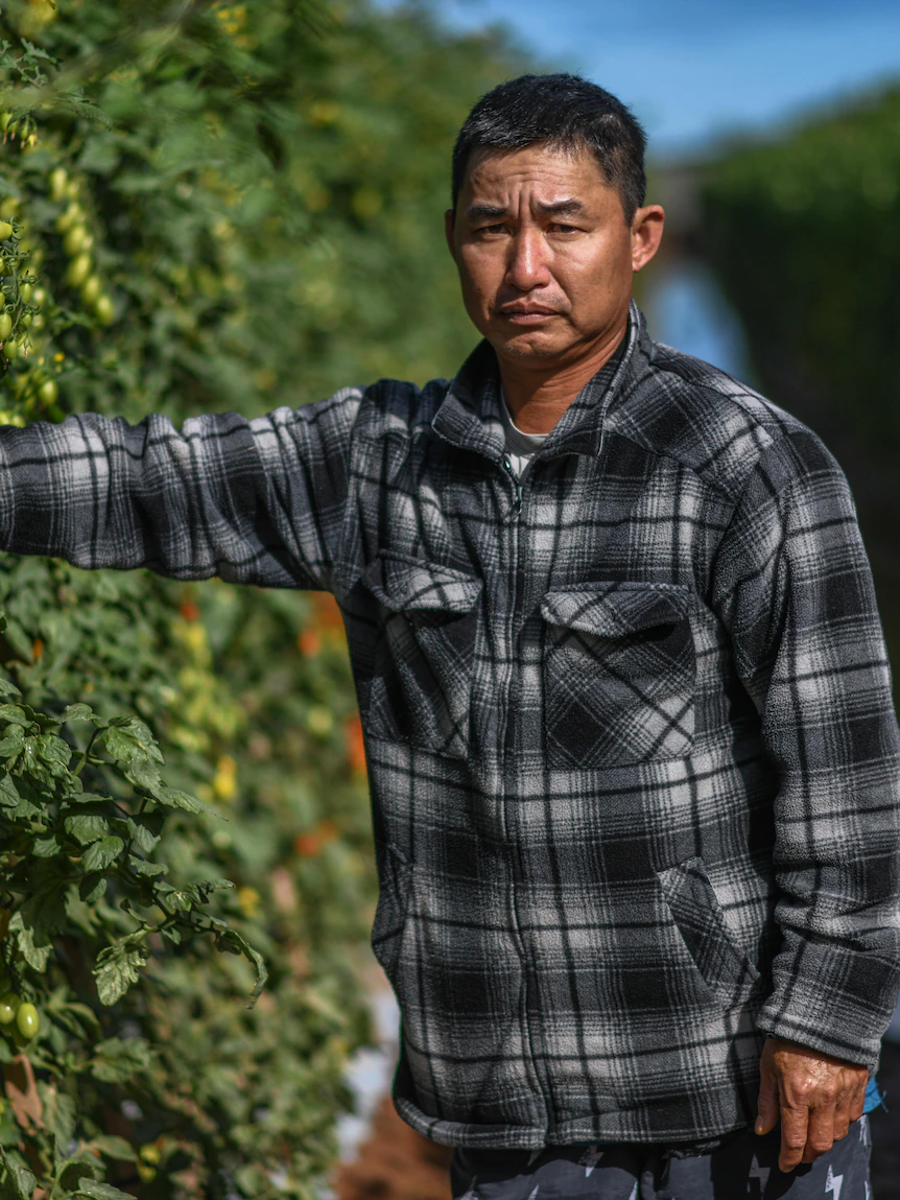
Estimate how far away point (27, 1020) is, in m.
3.31
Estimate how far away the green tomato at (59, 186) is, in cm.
396.0
